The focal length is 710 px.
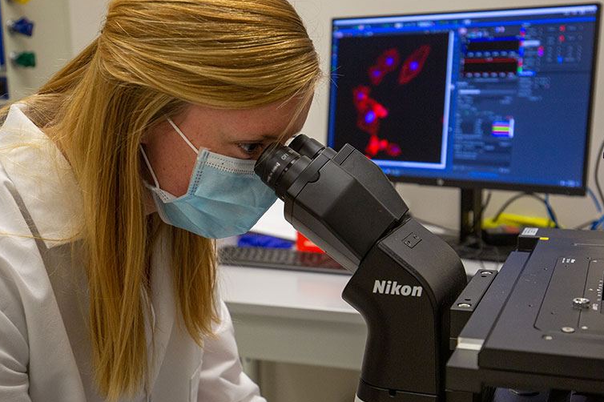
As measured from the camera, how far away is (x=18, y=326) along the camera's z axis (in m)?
0.80

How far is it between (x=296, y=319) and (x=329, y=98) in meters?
0.67

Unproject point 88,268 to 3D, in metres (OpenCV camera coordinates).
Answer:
(-0.25, 0.08, 0.87)

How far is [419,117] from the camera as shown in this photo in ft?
5.51

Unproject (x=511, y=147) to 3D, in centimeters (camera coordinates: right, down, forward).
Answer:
(47, -12, 159)

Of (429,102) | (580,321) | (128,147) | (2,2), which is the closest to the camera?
(580,321)

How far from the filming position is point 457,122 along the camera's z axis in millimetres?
1642

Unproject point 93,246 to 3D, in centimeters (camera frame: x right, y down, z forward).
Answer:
(-24, 5, 85)

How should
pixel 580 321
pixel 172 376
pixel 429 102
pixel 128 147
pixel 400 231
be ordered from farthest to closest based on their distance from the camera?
pixel 429 102 > pixel 172 376 > pixel 128 147 > pixel 400 231 > pixel 580 321

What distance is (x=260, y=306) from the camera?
1.34m

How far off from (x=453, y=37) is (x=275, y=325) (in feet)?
2.55

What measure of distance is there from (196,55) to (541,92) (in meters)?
1.01

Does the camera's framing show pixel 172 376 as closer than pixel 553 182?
Yes

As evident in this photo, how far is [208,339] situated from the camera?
1.12 m

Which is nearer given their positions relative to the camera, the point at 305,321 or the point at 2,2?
the point at 305,321

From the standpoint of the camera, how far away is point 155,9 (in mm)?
791

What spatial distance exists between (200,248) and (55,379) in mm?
290

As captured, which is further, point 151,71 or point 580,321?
point 151,71

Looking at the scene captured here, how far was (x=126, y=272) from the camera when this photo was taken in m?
0.88

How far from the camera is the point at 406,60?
1687 mm

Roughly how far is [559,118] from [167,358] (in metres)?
1.01

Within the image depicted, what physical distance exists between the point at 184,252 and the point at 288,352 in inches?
17.4

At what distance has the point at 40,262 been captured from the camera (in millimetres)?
821
